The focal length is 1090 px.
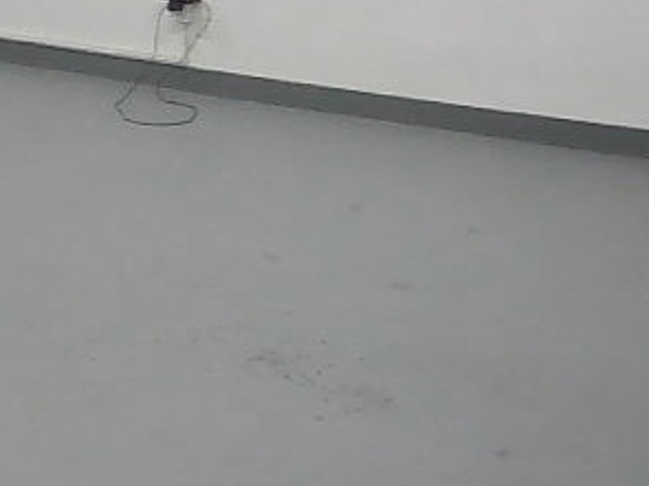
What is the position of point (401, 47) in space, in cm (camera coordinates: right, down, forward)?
(26.9, -67.9, 382.7)

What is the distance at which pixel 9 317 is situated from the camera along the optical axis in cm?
230.8

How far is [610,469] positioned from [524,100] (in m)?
2.091

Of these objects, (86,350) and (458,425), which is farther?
(86,350)

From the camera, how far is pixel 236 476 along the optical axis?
5.769ft

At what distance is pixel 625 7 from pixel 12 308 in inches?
84.61

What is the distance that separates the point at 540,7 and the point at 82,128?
5.116ft

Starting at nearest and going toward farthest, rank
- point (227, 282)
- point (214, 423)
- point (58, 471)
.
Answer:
point (58, 471) < point (214, 423) < point (227, 282)

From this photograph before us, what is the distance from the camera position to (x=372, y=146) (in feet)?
11.883

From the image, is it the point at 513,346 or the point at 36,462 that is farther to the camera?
the point at 513,346

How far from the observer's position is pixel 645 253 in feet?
9.022

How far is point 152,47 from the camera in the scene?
167.71 inches

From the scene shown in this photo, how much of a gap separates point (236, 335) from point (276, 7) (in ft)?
6.609

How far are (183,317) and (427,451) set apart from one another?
2.330 feet

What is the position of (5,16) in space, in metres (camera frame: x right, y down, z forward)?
(-1.275, -0.907, 4.516)

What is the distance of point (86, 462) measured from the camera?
1.792 meters

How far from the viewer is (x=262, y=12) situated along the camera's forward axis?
4016mm

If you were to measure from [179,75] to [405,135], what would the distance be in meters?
1.005

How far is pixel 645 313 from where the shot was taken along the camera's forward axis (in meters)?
2.414

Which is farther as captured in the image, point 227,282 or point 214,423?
point 227,282

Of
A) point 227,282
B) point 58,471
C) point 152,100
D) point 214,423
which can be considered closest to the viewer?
point 58,471

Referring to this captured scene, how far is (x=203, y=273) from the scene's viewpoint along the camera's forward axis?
8.423ft

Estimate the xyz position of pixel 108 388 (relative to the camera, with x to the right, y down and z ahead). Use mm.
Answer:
(-399, 270, 2033)
